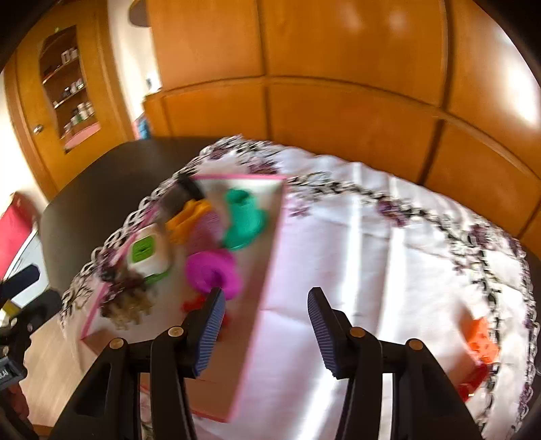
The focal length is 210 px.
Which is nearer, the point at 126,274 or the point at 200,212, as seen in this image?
the point at 126,274

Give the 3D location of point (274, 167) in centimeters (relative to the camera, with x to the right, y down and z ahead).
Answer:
(1.5, -12.8, 36.9)

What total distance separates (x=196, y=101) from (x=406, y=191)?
0.576 meters

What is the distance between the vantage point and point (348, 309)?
7.51 inches

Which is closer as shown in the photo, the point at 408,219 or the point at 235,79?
the point at 408,219

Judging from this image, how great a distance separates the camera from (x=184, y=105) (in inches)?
19.97

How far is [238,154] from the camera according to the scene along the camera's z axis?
0.411 meters

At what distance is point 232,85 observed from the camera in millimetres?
409

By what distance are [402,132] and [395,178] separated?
0.102 meters

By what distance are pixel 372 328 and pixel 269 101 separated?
0.474m

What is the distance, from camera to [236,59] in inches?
13.73

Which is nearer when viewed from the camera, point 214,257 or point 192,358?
point 192,358

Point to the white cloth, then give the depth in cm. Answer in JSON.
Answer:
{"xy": [372, 254], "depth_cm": 23.2}

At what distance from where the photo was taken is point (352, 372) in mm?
62

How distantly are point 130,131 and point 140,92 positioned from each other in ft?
1.495

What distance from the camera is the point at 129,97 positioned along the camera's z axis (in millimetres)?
1213

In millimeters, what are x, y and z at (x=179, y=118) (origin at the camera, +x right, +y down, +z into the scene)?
(-282, -382, 554)

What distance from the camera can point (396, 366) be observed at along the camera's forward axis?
61 millimetres
